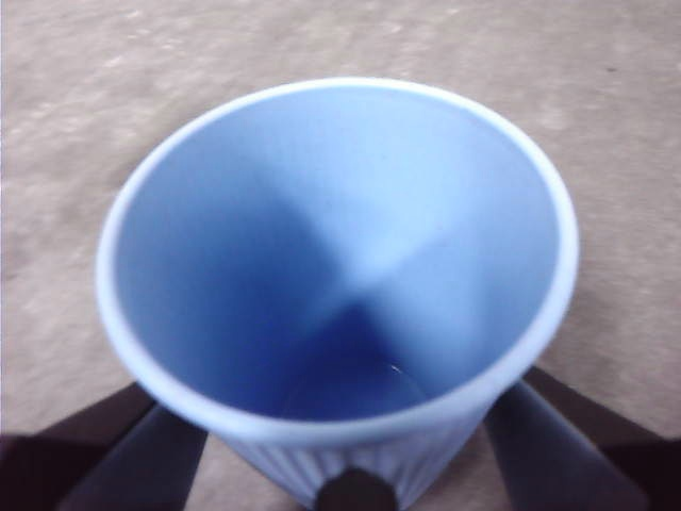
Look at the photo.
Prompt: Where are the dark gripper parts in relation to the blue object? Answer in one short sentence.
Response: The dark gripper parts are next to the blue object, on its left and right sides.

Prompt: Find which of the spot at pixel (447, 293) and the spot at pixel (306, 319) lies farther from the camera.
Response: the spot at pixel (306, 319)

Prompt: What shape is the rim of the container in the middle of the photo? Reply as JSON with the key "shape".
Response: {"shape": "round"}

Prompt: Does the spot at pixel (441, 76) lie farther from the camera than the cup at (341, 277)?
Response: yep

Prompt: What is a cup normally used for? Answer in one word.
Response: Drinking

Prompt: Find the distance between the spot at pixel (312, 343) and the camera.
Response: approx. 15.7 centimeters

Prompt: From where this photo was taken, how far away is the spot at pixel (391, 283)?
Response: approx. 14.0 centimeters

